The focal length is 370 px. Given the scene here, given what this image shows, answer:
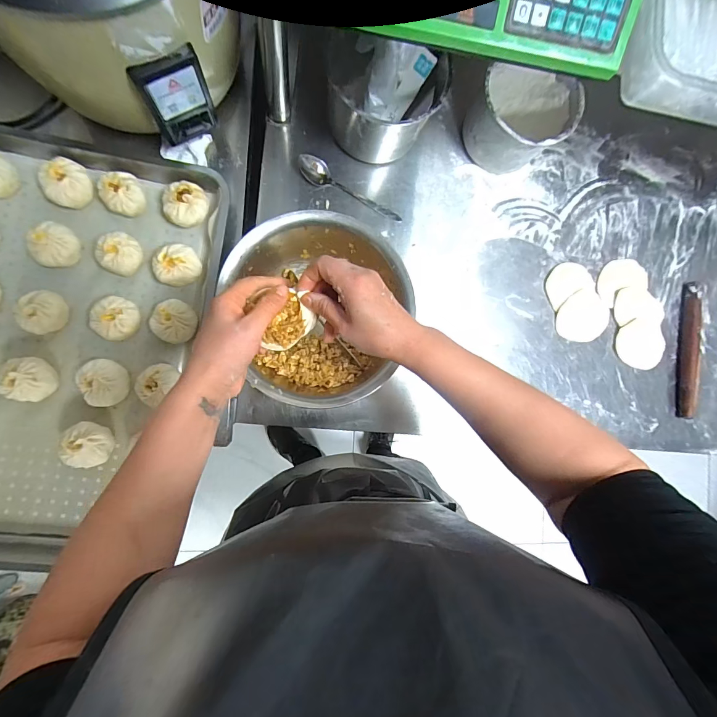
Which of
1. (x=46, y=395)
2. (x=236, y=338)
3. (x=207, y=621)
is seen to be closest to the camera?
(x=207, y=621)

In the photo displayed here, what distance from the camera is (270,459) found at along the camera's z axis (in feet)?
4.33

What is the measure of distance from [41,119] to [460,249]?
0.68 metres

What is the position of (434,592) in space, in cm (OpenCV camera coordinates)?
(4.2, 12.9, 20.1)

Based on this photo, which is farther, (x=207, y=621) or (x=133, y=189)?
(x=133, y=189)

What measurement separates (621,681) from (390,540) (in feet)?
0.42

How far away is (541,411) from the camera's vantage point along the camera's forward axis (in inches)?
12.97

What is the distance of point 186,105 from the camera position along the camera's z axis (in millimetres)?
483

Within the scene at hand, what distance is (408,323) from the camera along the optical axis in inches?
14.00

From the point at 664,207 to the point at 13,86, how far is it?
116.3cm

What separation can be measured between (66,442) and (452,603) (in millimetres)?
526

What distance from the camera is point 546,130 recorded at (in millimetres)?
614

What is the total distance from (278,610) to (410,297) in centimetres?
42.0

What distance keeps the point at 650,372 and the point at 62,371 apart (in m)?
0.99

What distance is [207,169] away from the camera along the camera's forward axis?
1.809ft

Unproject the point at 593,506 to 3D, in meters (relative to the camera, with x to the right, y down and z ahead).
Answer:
(0.197, 0.124, 0.306)

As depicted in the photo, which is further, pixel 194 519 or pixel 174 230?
pixel 194 519

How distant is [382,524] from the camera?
26.4 centimetres

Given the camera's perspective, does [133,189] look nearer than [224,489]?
Yes

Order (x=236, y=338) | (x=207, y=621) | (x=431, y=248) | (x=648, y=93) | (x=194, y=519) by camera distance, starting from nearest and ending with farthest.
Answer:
(x=207, y=621)
(x=236, y=338)
(x=648, y=93)
(x=431, y=248)
(x=194, y=519)

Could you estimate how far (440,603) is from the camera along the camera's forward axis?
7.67 inches

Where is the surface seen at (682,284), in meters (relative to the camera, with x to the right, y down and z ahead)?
(0.622, -0.142, 0.702)

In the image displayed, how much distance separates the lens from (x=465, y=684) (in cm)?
15.8
